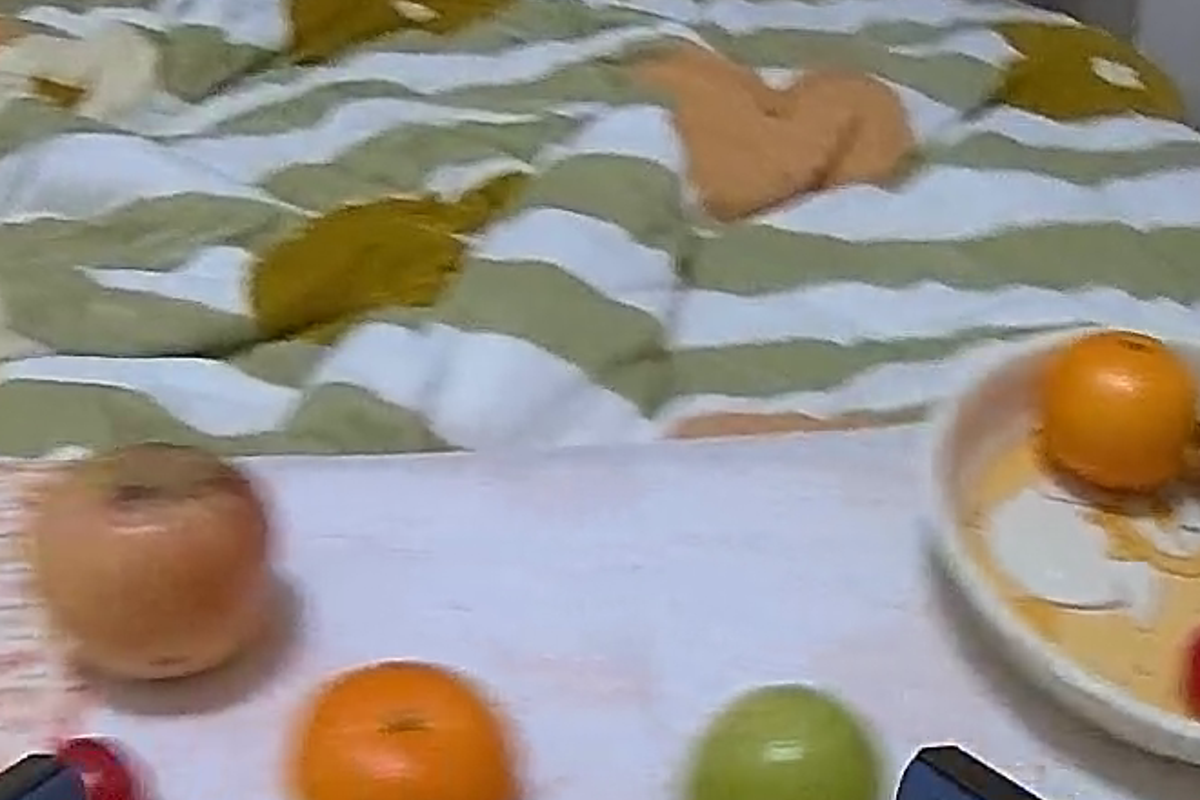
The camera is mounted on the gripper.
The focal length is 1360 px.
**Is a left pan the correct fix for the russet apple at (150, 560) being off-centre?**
Yes.

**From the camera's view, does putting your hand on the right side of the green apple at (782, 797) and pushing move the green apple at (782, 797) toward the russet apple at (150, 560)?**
Yes.

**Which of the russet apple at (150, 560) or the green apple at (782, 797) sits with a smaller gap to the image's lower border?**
The green apple.

